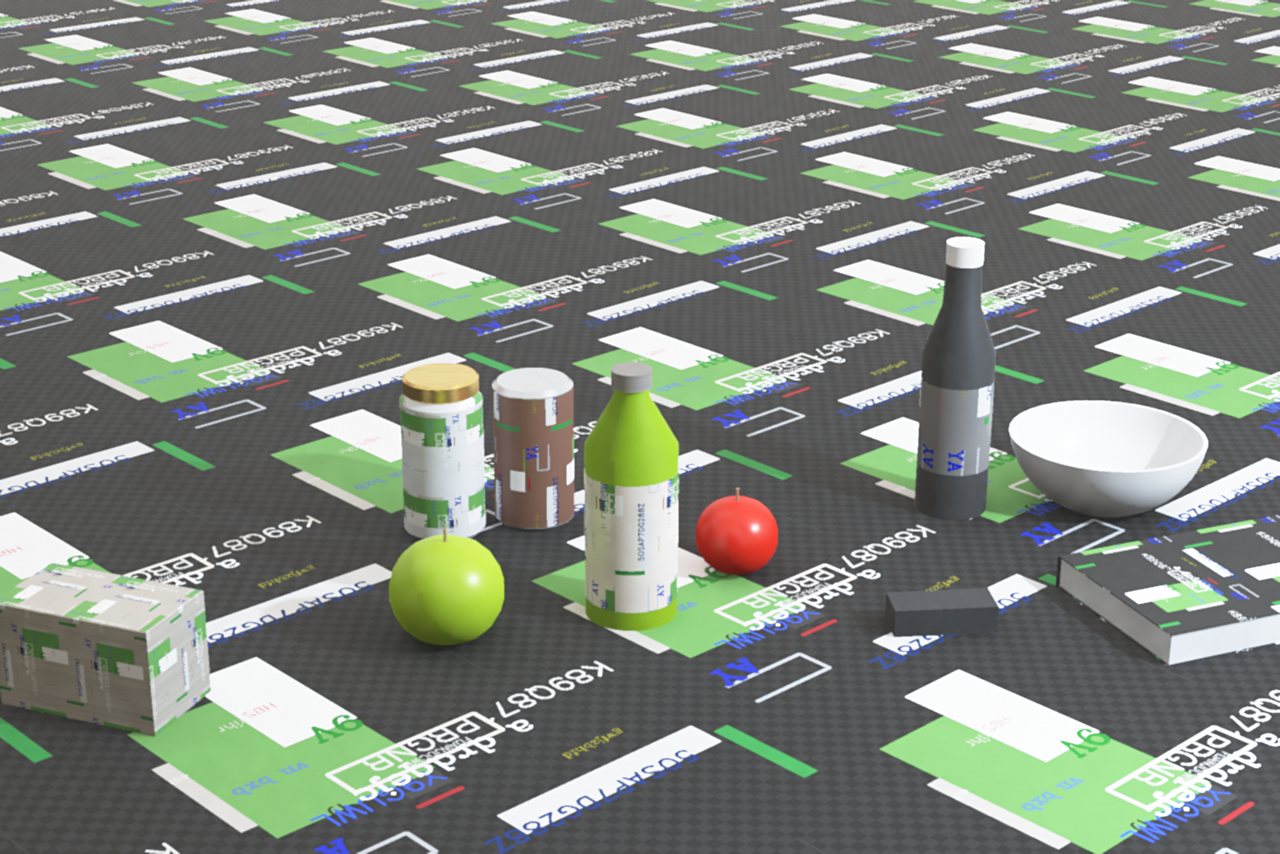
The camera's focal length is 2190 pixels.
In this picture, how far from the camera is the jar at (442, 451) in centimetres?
Around 174 centimetres.

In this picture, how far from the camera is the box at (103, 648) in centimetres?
Around 146 centimetres.

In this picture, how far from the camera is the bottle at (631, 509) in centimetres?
Around 159 centimetres.

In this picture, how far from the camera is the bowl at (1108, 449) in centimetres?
Around 191 centimetres.

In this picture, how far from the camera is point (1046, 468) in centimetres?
Around 179 centimetres.

